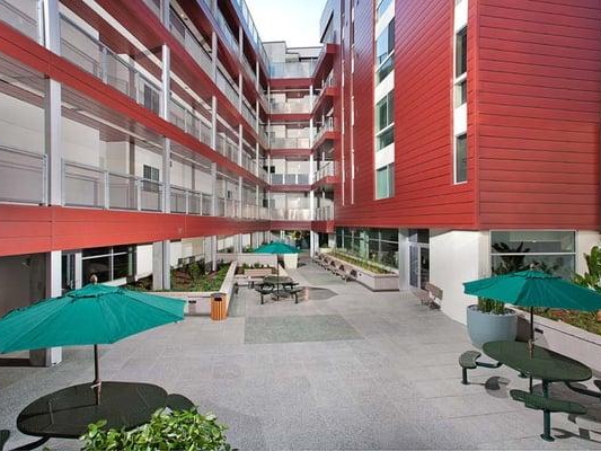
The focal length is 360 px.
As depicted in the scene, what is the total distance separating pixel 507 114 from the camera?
40.4 ft

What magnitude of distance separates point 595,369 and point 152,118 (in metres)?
15.8

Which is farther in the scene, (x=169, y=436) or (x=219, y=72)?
(x=219, y=72)

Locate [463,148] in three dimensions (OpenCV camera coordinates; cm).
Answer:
(572, -271, 1300)

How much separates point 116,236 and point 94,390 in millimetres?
6797

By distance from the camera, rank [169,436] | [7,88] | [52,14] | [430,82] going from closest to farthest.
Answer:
1. [169,436]
2. [52,14]
3. [7,88]
4. [430,82]

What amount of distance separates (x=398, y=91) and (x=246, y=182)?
1879 cm

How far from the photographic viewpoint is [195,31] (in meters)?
23.0

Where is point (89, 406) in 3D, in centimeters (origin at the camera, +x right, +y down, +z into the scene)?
(-306, 262, 514)

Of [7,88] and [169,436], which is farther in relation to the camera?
[7,88]

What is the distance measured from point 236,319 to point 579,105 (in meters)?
14.3

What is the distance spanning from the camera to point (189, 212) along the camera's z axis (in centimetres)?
1912

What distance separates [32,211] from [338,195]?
24.8 metres

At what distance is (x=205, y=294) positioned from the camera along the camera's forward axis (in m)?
14.0

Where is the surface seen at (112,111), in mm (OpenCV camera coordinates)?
(-6192, -3757, 11684)

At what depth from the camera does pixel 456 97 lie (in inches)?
530

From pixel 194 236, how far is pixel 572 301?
15.4 metres

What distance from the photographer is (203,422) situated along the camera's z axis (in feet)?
10.6

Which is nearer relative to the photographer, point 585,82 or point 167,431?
point 167,431

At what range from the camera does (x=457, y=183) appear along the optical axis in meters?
13.2

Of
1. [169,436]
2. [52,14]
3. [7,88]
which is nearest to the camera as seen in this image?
[169,436]

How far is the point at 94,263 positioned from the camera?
1532 centimetres

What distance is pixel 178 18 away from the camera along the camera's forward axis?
20272 millimetres
